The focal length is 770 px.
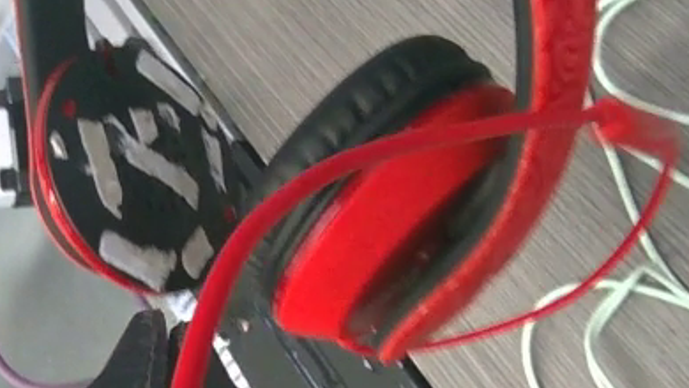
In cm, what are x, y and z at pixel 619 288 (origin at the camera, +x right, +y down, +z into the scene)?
(12.1, 4.4, 37.5)

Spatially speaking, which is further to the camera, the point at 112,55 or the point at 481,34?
the point at 481,34

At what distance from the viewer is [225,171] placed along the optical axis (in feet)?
0.908

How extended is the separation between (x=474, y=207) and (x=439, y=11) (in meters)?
0.269

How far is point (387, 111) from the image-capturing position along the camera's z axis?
18.5 cm

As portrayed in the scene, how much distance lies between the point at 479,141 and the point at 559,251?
0.231 metres

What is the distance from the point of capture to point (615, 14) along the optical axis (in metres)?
0.379

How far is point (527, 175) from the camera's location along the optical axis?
0.585 ft

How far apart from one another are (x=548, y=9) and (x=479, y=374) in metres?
0.292

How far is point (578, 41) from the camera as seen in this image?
168 mm

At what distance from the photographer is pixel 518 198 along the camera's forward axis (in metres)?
0.181

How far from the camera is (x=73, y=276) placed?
0.621 m

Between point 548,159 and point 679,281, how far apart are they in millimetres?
217

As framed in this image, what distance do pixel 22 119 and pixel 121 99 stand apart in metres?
0.180

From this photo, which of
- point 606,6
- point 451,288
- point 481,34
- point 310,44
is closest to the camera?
point 451,288

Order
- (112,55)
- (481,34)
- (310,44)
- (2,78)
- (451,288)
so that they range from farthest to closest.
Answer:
(2,78) → (310,44) → (481,34) → (112,55) → (451,288)

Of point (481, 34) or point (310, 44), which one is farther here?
point (310, 44)

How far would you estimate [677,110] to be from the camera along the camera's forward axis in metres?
0.371

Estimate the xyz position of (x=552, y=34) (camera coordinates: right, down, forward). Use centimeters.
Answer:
(3.9, -3.1, 16.3)

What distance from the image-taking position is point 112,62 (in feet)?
0.823

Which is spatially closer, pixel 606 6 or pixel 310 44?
pixel 606 6

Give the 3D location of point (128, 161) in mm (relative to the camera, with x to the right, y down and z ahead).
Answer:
(-71, -11, 243)

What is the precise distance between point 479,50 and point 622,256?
125 millimetres
